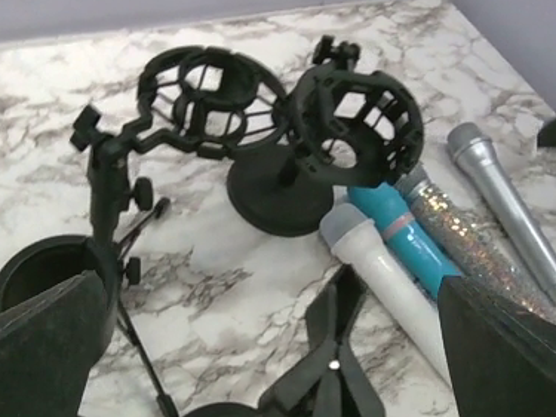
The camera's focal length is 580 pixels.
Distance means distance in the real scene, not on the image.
> Tell me the distance between pixel (184, 279) and pixel (356, 337).
Estimated: 162 millimetres.
> Estimate depth: pixel (165, 135).
Around 345 millimetres.
> Checking: how far is pixel (356, 337) from my camera right now?
520 millimetres or so.
> distance camera pixel (235, 120)
The camera is 396 millimetres from pixel (235, 120).
> Please tell me the depth of pixel (430, 318) as seen from the camera.
Maybe 519 millimetres.
> At what distance from the camera does pixel (371, 144) appear?
Around 436 millimetres.
> Depth of pixel (184, 279) from the viewer?
That's 507 millimetres.
